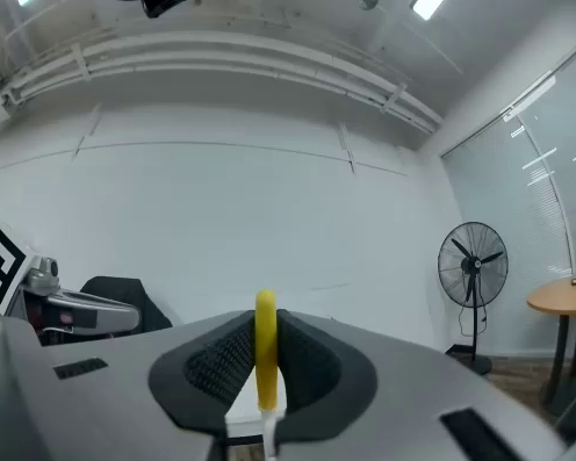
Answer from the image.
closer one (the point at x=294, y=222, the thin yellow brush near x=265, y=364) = thin yellow brush near x=265, y=364
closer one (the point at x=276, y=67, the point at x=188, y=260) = point at x=188, y=260
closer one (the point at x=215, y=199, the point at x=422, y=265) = point at x=215, y=199
